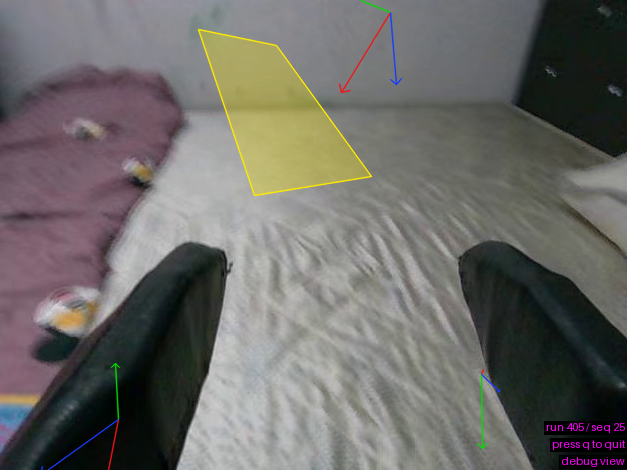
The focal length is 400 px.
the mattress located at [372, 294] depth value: 62.4 cm.
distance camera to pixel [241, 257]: 69.7 cm.
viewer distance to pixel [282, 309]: 59.3 cm.
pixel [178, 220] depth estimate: 79.1 cm.
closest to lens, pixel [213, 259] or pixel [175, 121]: Pixel [213, 259].
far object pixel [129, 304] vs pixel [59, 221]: Pixel [59, 221].
